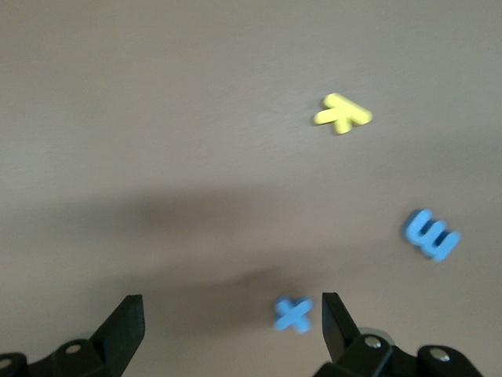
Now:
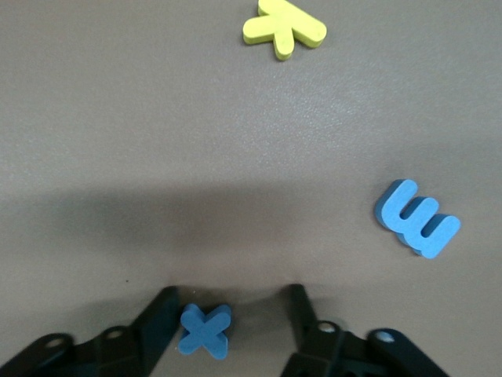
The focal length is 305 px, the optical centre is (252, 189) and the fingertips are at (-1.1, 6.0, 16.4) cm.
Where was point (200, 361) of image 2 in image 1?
[287, 335]
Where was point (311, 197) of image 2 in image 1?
[357, 221]
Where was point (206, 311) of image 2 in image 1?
[294, 300]
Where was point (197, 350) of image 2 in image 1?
[286, 328]
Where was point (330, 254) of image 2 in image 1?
[371, 260]
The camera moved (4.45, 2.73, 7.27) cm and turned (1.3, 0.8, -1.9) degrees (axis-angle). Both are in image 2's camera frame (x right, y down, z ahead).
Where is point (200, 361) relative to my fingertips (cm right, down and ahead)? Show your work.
Match in image 1: (287, 335)
Lens distortion: small
Corrected for the turn = (287, 335) rotated by (-1.3, -0.8, 1.9) degrees = (278, 344)
Shift in x = 278 - 200 = 78 px
Pixels from centre = 278 - 252 = 26 px
Depth = (focal length * move right - pixels from centre * move ahead) / shift = (305 * 4.45 - 26 * 7.27) / 78 = (1357.25 - 189.02) / 78 = 1168.23 / 78 = 15.0 cm
Right of the camera = (x - centre x) * depth / focal length = (200 - 252) * 15.0 / 305 = -2.6 cm
Down from the camera = (y - centre y) * depth / focal length = (361 - 189) * 15.0 / 305 = 8.5 cm
Offset = (right, down, depth) - fingertips = (-2.6, 8.5, 15.0) - (-1.1, 6.0, 16.4) = (-1.5, 2.5, -1.4) cm
Would the fingertips close on that exact spot? no
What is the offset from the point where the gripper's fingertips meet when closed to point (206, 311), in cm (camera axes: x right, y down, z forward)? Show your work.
Match in image 1: (294, 300)
Lens distortion: small
Corrected for the turn = (294, 300) rotated by (-1.3, -0.8, 1.9) degrees = (286, 309)
Shift in x = 286 - 206 = 80 px
Pixels from centre = 286 - 252 = 34 px
Depth = (focal length * move right - pixels from centre * move ahead) / shift = (305 * 4.45 - 34 * 7.27) / 80 = (1357.25 - 247.18) / 80 = 1110.07 / 80 = 13.9 cm
Right of the camera = (x - centre x) * depth / focal length = (206 - 252) * 13.9 / 305 = -2.1 cm
Down from the camera = (y - centre y) * depth / focal length = (311 - 189) * 13.9 / 305 = 5.6 cm
Offset = (right, down, depth) - fingertips = (-2.1, 5.6, 13.9) - (-1.1, 6.0, 16.4) = (-1.0, -0.4, -2.5) cm
Would the fingertips close on that exact spot? yes
